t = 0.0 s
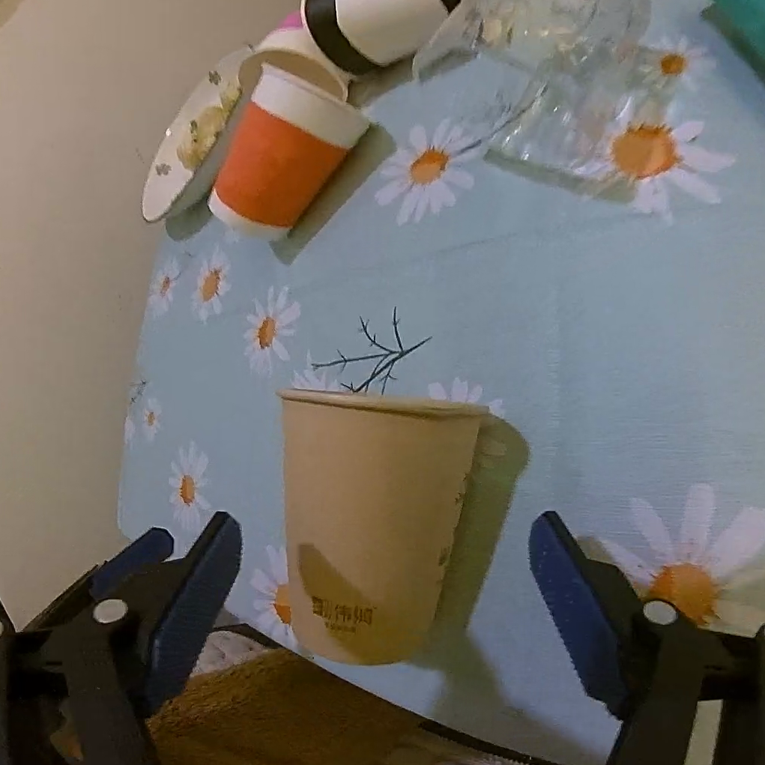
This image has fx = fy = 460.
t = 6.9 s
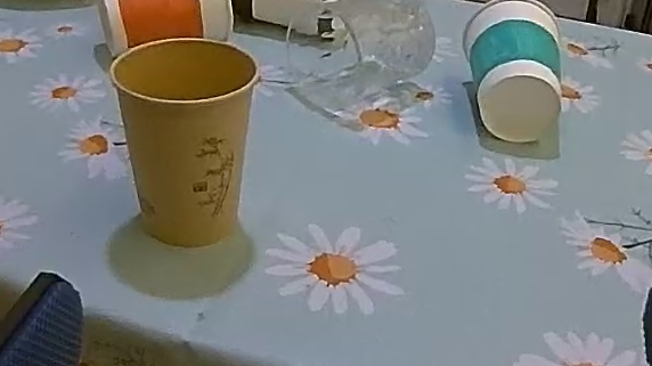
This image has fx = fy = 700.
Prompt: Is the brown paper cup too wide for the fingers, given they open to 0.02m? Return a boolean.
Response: true

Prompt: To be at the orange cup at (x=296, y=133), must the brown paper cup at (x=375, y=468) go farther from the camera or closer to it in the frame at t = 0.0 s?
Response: farther

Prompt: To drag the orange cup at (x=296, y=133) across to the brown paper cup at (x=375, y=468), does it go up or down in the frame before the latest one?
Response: down

